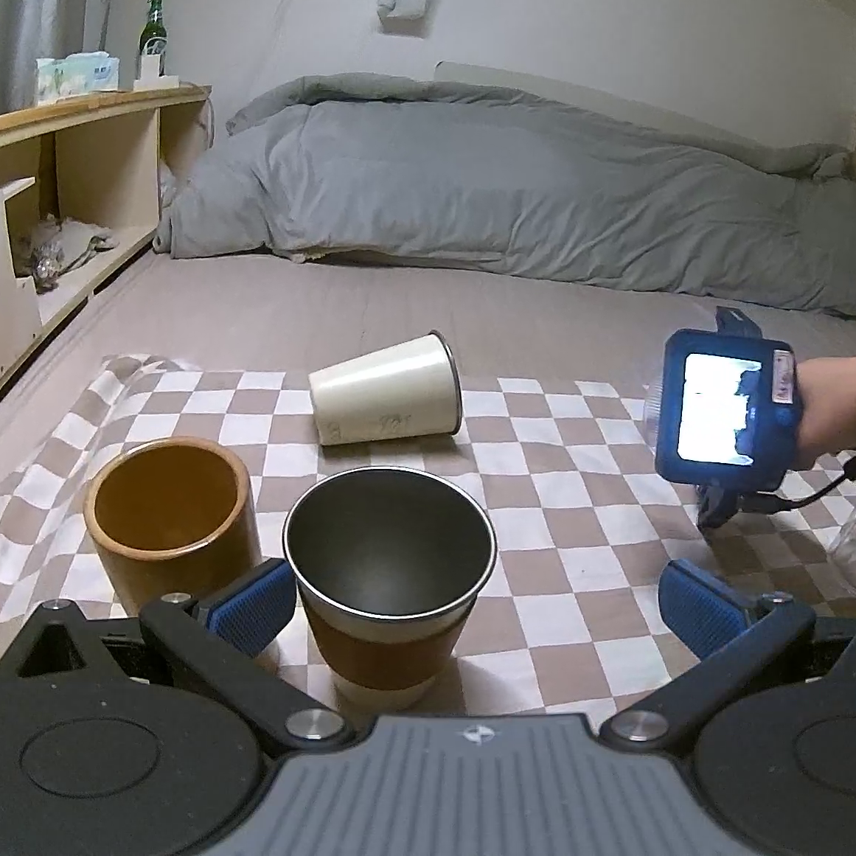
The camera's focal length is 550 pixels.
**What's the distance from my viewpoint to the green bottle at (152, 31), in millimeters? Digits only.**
854

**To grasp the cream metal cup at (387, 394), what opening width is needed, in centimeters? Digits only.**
7

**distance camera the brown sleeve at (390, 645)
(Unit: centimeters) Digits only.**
20

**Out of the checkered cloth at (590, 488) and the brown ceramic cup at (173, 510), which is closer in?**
brown ceramic cup

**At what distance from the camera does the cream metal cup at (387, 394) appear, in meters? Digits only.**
0.39

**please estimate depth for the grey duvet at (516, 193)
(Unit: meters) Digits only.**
1.01

